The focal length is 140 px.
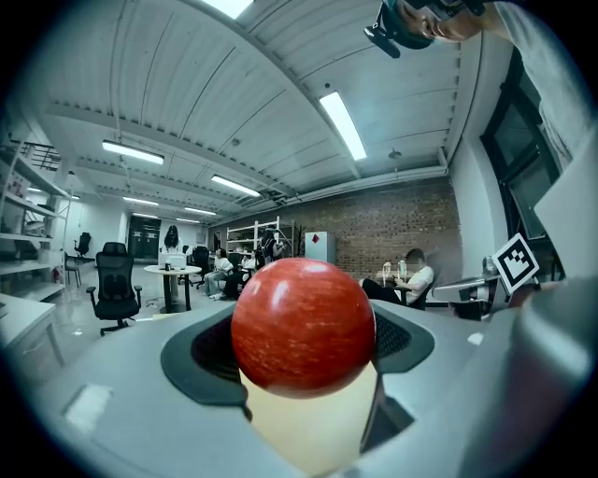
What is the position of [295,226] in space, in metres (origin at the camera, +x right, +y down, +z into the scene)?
(-0.160, -0.277, 3.977)

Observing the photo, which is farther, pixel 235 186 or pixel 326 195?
pixel 326 195

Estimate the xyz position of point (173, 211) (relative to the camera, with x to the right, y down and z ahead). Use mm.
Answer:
(-4735, -915, 4132)

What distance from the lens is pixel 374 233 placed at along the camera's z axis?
277.8cm

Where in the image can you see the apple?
(304,325)

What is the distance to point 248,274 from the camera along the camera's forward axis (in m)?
2.847

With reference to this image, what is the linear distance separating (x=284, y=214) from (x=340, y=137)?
9.139 ft

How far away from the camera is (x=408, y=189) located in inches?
94.66

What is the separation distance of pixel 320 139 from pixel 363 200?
1.635 meters

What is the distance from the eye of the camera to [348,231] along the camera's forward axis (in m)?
3.123

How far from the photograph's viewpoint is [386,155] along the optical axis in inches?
86.21

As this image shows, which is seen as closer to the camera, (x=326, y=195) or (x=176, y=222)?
(x=326, y=195)

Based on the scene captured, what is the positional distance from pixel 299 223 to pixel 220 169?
2.364 m

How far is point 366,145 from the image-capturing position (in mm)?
2002

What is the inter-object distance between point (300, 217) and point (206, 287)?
297.1 centimetres

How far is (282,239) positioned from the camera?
365.8cm

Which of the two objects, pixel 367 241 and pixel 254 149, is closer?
pixel 254 149

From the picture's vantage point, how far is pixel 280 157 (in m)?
2.446
